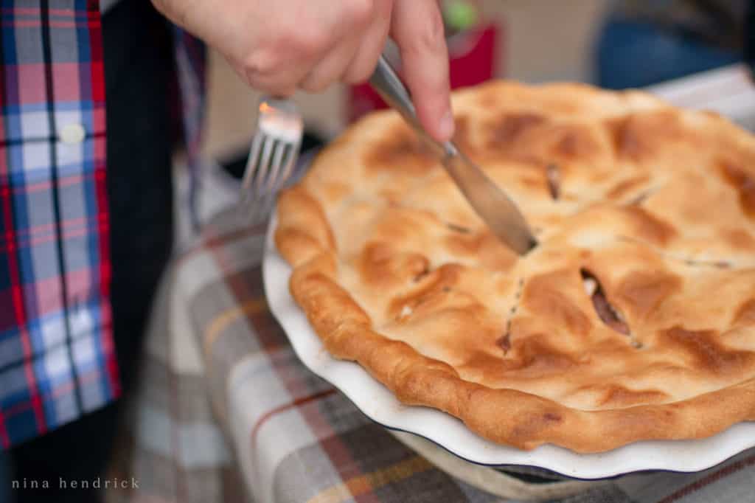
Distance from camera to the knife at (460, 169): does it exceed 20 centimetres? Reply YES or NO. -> YES
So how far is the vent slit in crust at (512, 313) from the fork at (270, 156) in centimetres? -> 14.5 centimetres
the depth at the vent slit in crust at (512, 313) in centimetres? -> 46.9 centimetres
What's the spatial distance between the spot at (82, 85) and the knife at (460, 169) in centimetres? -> 18.1 centimetres
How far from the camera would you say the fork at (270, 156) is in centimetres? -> 51.8 centimetres
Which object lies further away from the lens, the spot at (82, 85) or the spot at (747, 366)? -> the spot at (82, 85)
